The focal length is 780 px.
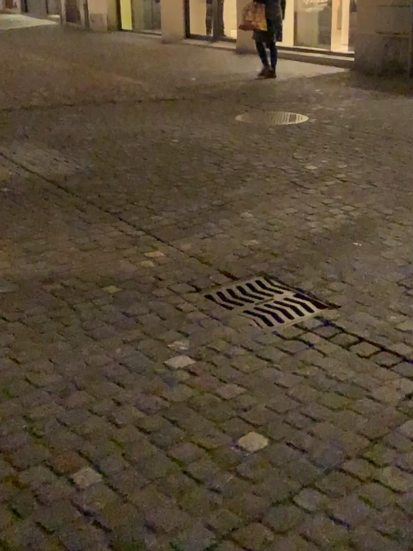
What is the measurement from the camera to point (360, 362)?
9.25 feet

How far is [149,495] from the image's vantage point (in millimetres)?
2113

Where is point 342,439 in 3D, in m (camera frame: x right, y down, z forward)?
(0.40, 0.49, 2.34)

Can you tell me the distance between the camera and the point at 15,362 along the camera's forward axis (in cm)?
286

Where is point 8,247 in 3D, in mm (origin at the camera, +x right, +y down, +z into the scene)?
(-996, -146, 4026)

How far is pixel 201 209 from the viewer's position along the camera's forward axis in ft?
15.0

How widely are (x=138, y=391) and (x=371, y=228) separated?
199 centimetres

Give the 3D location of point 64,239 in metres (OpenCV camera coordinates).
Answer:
(-0.74, -0.19, 4.13)

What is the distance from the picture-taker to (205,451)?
2.31 metres

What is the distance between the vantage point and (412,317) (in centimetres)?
315

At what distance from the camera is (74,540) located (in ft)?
6.41

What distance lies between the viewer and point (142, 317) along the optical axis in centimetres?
323

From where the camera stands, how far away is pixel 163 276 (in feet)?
12.0
